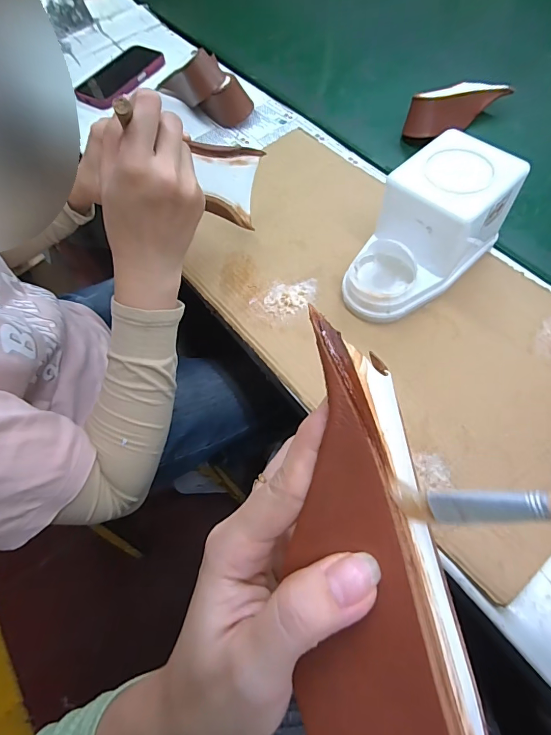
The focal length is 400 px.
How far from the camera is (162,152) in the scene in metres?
0.252

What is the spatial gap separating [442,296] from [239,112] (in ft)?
1.379

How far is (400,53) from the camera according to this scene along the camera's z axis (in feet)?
2.328

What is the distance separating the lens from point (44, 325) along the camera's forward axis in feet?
1.320

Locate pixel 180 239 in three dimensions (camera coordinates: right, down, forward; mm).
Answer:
(-69, -92, 290)

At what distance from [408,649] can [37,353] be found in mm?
359

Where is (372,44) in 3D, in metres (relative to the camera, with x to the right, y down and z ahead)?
(0.176, -0.585, 0.727)

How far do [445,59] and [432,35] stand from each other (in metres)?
0.092

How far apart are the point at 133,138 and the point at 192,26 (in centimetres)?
78.2

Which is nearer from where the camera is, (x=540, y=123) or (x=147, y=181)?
(x=147, y=181)

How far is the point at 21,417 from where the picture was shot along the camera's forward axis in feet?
0.906

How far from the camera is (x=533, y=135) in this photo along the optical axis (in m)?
0.592

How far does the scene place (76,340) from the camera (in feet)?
1.604

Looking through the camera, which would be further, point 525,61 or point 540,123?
point 525,61

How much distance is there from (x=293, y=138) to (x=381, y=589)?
61.0 centimetres

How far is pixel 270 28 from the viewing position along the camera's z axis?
78.0 cm

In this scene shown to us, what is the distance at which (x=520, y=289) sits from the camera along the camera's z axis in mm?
440

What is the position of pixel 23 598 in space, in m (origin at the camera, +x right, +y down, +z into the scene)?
(-0.586, 0.536, 0.931)

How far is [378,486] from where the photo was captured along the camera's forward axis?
13.8cm

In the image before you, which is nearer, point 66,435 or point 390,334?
point 66,435

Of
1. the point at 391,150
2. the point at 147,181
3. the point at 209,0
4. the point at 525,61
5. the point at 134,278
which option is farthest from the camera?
the point at 209,0

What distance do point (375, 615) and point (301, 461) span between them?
0.181 ft

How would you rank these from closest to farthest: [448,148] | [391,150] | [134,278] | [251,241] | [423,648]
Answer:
[423,648] → [134,278] → [448,148] → [251,241] → [391,150]
